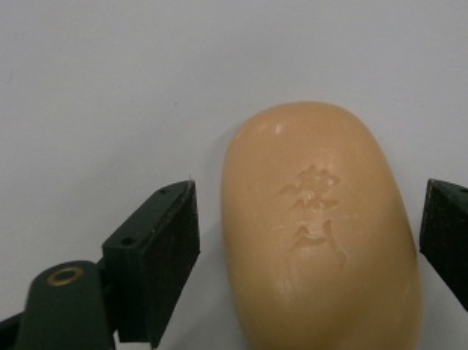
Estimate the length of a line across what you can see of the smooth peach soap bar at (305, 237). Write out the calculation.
True size ≈ 5.6 cm
Opposite edges: (226, 248), (408, 225)
Apparent size = √((408 - 226)² + (248 - 225)²) = 183 px
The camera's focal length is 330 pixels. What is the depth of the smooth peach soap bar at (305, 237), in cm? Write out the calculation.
Distance from the camera = focal length · true size / apparent size = 330 · 5.6 / 183 = 10.1 cm
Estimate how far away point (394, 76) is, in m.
0.144
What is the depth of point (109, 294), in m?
0.064
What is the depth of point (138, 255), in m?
0.063
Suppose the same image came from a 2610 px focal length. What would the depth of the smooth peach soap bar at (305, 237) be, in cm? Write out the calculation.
Distance from the camera = focal length · true size / apparent size = 2610 · 5.6 / 183 = 79.9 cm
